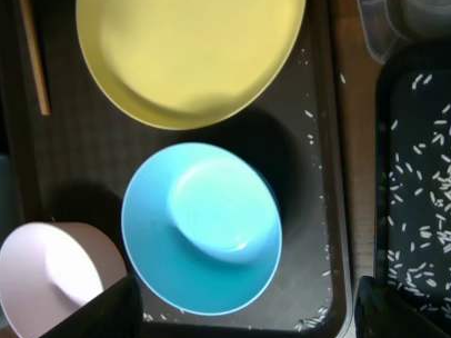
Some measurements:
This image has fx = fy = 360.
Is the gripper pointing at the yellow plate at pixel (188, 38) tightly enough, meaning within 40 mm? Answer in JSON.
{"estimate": false}
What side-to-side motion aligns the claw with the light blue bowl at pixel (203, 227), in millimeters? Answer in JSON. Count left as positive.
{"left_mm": 34}
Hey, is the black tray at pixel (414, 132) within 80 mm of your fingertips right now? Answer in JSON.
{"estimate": false}
